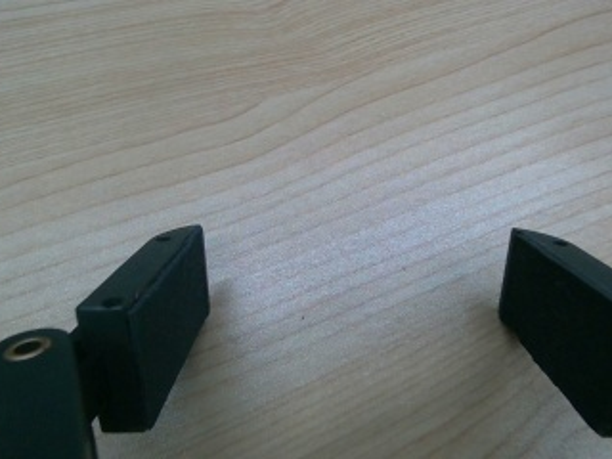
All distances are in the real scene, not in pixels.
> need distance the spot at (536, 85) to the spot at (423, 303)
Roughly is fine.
9 cm
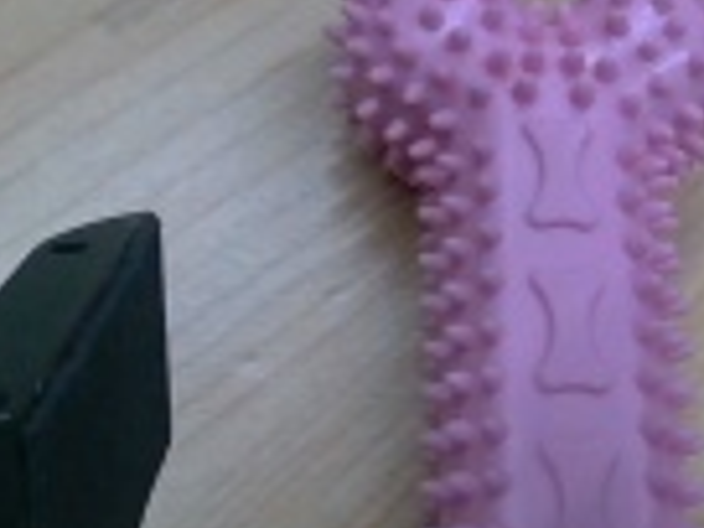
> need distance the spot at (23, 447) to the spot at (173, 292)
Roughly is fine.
9 cm
